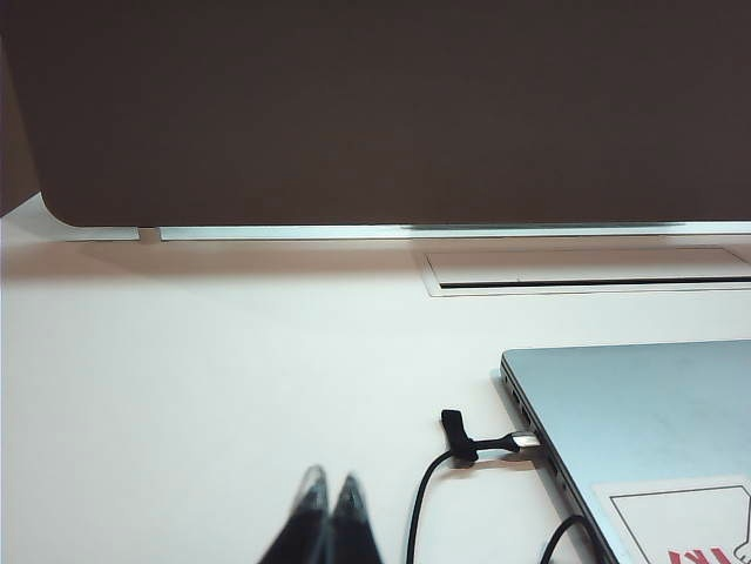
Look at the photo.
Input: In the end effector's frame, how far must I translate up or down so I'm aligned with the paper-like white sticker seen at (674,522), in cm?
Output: 15.5 down
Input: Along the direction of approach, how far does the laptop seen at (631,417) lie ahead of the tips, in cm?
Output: 19.2
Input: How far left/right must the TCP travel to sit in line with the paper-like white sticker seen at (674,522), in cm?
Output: 15.2 to the right
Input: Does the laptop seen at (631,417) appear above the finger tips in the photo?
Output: yep
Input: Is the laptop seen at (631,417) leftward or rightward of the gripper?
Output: right
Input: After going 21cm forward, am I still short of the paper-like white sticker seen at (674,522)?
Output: nope
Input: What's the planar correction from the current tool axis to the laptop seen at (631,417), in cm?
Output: 16.3 to the right, 15.9 down
